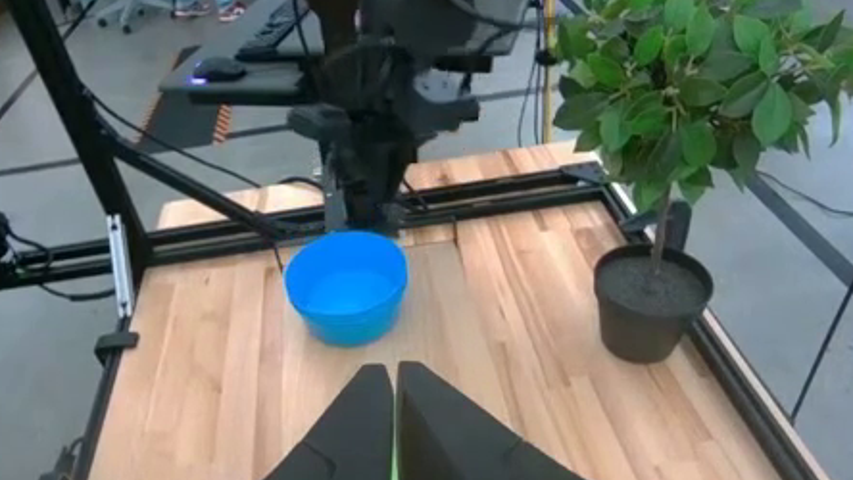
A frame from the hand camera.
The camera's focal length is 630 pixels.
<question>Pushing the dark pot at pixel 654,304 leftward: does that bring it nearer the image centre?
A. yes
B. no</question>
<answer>A</answer>
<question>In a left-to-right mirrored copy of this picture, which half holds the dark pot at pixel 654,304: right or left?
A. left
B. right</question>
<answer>A</answer>
